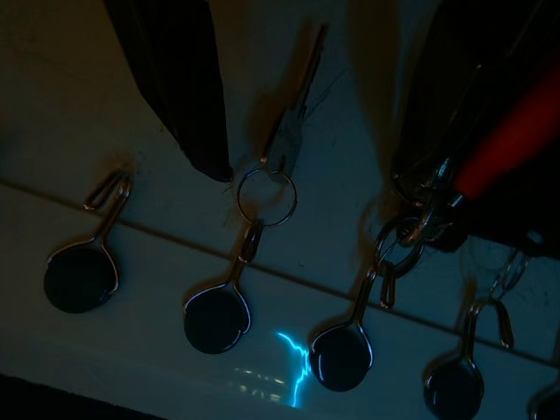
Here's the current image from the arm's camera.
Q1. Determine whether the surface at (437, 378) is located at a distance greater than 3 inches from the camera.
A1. yes

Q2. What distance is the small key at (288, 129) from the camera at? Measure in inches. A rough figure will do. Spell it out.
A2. four inches

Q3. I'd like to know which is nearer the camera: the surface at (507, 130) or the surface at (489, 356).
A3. the surface at (507, 130)

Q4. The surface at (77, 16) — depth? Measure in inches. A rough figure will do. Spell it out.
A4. four inches

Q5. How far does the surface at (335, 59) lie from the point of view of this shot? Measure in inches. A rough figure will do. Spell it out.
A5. four inches

